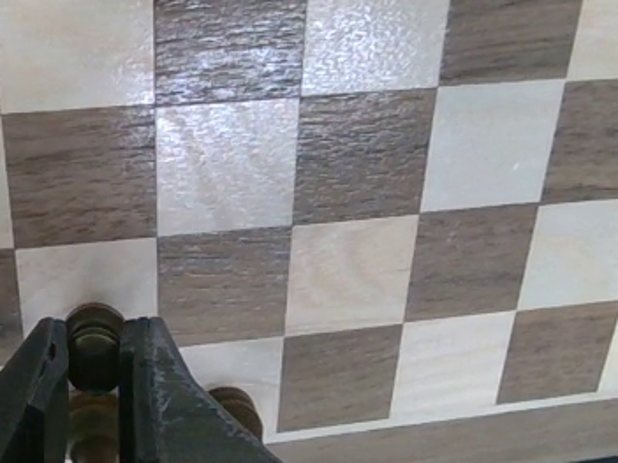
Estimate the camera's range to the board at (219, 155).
15.9 cm
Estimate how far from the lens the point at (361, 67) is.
16.2 cm
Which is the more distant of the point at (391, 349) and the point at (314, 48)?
the point at (391, 349)
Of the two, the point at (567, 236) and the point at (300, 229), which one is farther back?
the point at (567, 236)
